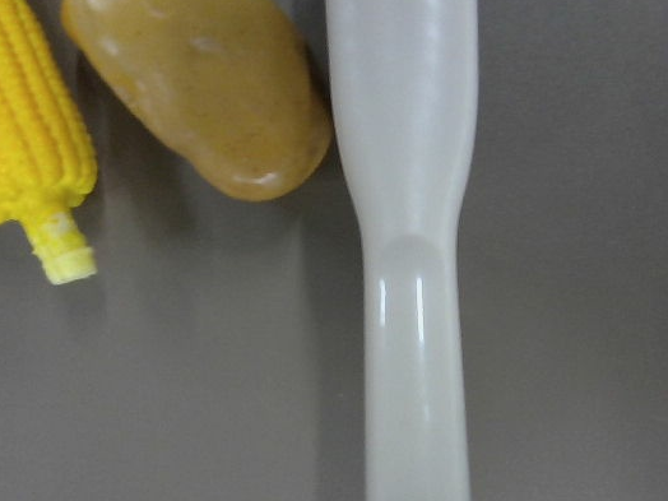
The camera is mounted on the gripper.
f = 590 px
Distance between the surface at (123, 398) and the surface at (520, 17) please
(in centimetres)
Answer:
22.0 cm
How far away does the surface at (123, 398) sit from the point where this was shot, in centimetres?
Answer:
25.1 cm
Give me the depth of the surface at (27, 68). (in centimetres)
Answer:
21.9 cm
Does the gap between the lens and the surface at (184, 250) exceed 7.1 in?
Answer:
Yep
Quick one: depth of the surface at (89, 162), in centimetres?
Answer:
22.3 cm
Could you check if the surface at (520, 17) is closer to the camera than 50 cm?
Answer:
Yep
